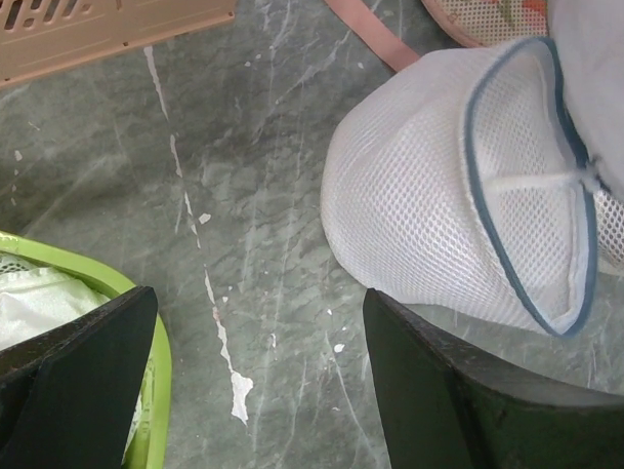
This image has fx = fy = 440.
In the left-right direction, the green basket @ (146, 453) is displaced from the claw by 6.2 cm left.
The green basket has a depth from the camera of 23.1 cm.
